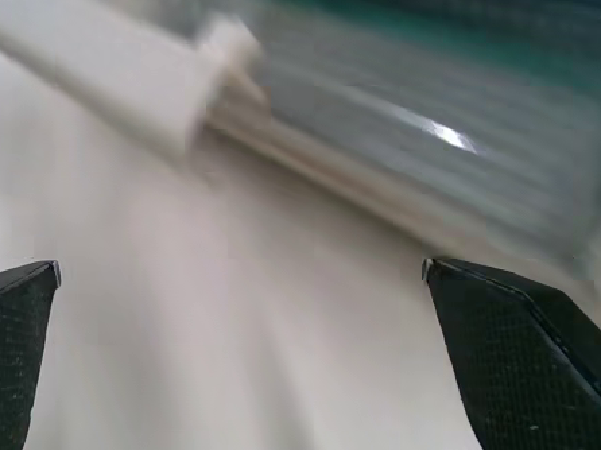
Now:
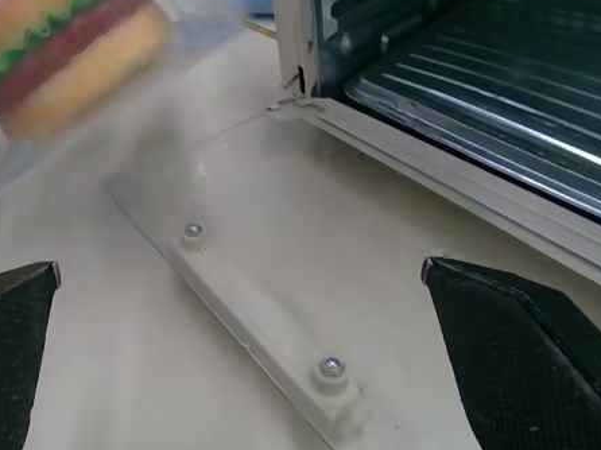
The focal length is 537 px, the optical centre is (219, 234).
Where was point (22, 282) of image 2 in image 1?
on the gripper
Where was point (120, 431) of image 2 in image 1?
out of view
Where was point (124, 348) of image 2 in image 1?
out of view
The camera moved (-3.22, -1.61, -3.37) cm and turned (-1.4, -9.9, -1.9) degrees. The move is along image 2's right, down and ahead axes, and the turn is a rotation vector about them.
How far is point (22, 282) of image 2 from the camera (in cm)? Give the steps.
Match in image 1: it moves with the camera, so can't triangulate
Depth ≈ 8.6 cm
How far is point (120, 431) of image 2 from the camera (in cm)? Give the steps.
Match in image 1: out of view, so can't triangulate
Depth ≈ 23.7 cm
